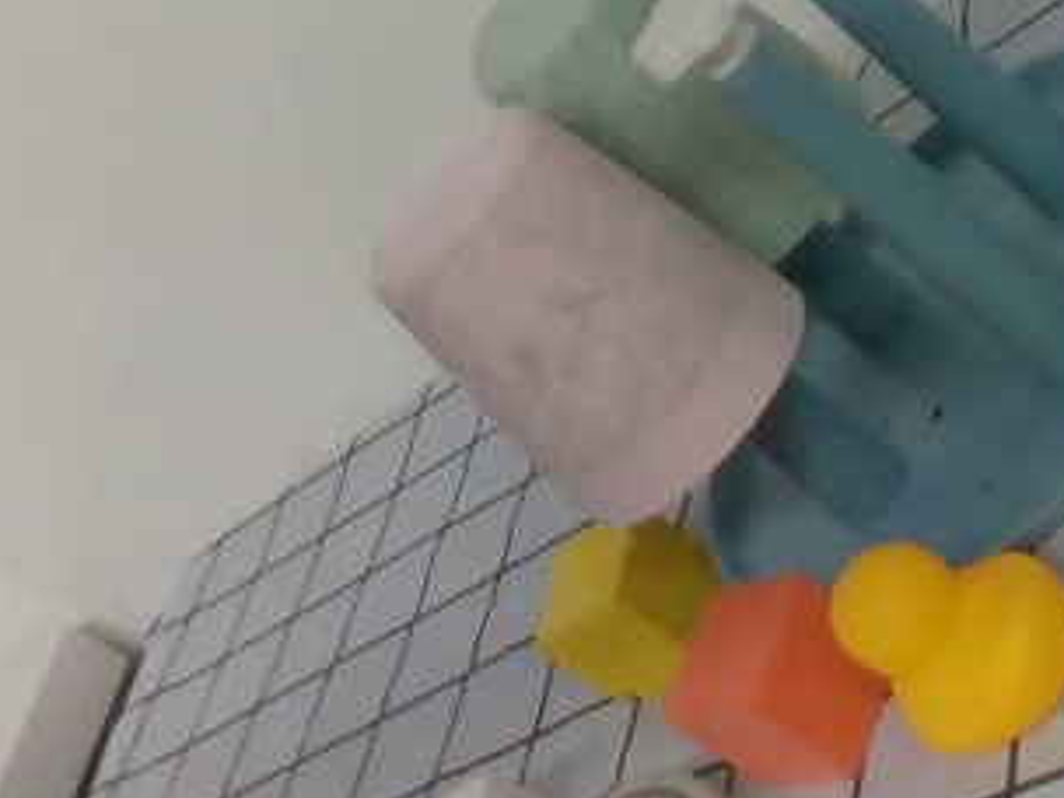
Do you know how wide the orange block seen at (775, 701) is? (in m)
0.040 m.
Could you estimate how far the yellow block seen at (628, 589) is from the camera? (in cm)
45.6 cm.
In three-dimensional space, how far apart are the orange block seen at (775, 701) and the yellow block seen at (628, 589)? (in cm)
6.3 cm.
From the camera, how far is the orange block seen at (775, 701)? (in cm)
40.4 cm.
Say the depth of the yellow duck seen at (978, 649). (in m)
0.380 m.
